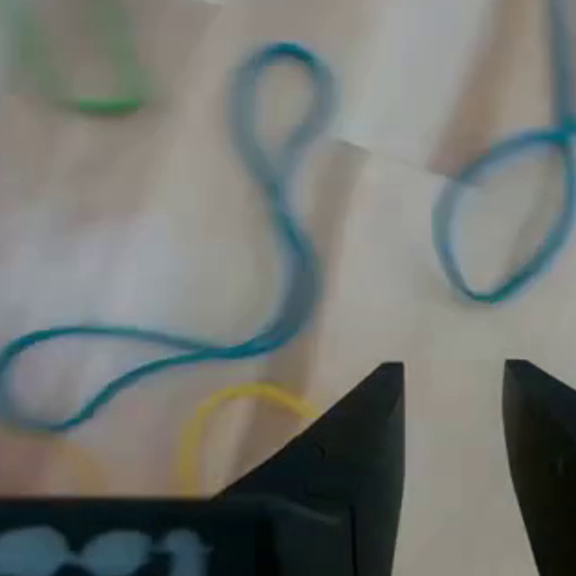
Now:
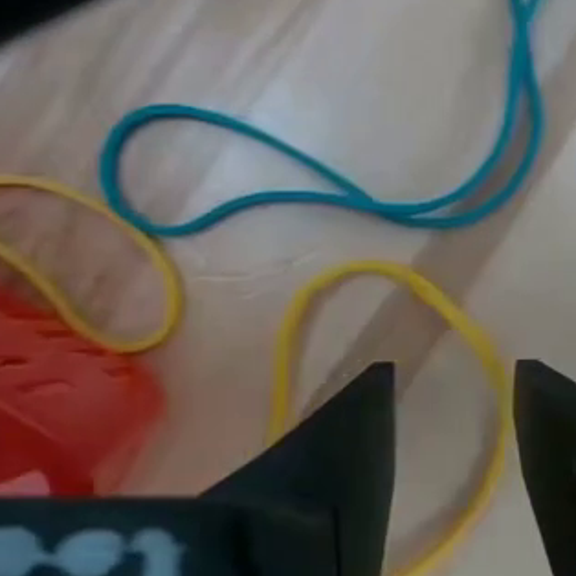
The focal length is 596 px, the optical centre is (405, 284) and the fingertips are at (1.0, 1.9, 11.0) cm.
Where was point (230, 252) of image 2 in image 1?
[122, 421]
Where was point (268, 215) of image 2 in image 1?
[141, 386]
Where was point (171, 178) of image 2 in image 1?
[54, 385]
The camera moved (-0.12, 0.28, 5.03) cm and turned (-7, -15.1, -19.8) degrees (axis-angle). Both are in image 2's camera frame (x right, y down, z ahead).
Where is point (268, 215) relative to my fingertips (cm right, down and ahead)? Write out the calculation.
Match in image 1: (141, 386)
Lens distortion: small
Without the rotation = (141, 386) rotated by (7, 15.1, 19.8) degrees = (306, 247)
Disparity in x = 306 - 268 = 38 px
Pixels from centre = 306 - 405 = -99 px
Depth = (focal length × move right - pixels from centre × move ahead) / disparity = (596 × (-0.12) - (-99) × 5.03) / 38 = (-71.52 - (-497.97)) / 38 = 426.45 / 38 = 11.2 cm
Right of the camera = (x - centre x) × depth / focal length = (268 - 405) × 11.2 / 596 = -2.6 cm
Down from the camera = (y - centre y) × depth / focal length = (215 - 284) × 11.2 / 596 = -1.3 cm
From the fingertips = (right, down, depth) - fingertips = (-2.6, -1.3, 11.2) - (1.0, 1.9, 11.0) = (-3.6, -3.2, 0.2) cm
Between the fingers? no
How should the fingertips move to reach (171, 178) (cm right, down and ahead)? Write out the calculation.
Match in image 1: (54, 385)
Lens distortion: small
Without the rotation = (54, 385) rotated by (7, 15.1, 19.8) degrees = (239, 220)
Disparity in x = 239 - 171 = 68 px
Pixels from centre = 239 - 405 = -166 px
Depth = (focal length × move right - pixels from centre × move ahead) / disparity = (596 × (-0.12) - (-166) × 5.03) / 68 = (-71.52 - (-834.98)) / 68 = 763.46 / 68 = 11.2 cm
Right of the camera = (x - centre x) × depth / focal length = (171 - 405) × 11.2 / 596 = -4.4 cm
Down from the camera = (y - centre y) × depth / focal length = (178 - 284) × 11.2 / 596 = -2.0 cm
From the fingertips = (right, down, depth) - fingertips = (-4.4, -2.0, 11.2) - (1.0, 1.9, 11.0) = (-5.4, -3.9, 0.2) cm
Between the fingers? no
